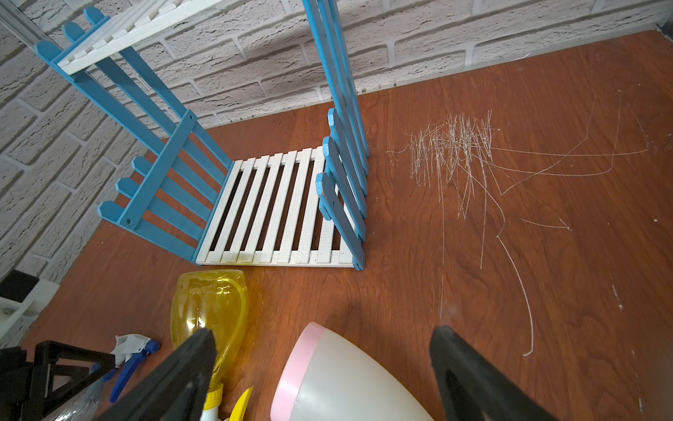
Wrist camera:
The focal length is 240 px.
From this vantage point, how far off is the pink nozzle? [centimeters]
20.1
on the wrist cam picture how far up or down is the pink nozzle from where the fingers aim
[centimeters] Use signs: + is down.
11.8
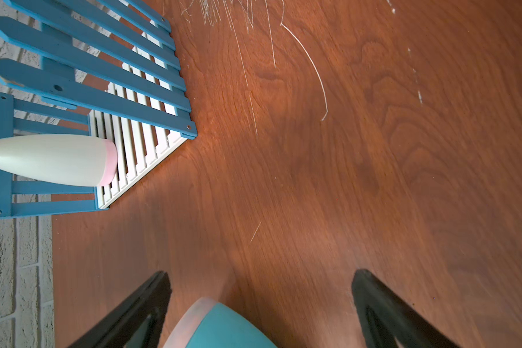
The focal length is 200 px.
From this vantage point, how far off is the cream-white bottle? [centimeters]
30.8
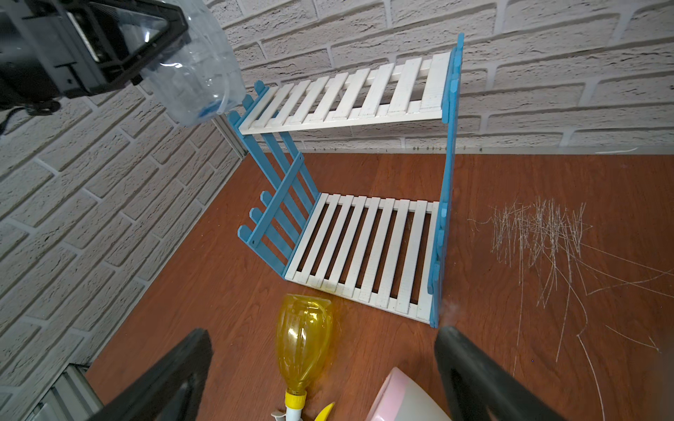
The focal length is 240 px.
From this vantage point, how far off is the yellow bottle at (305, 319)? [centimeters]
36.1
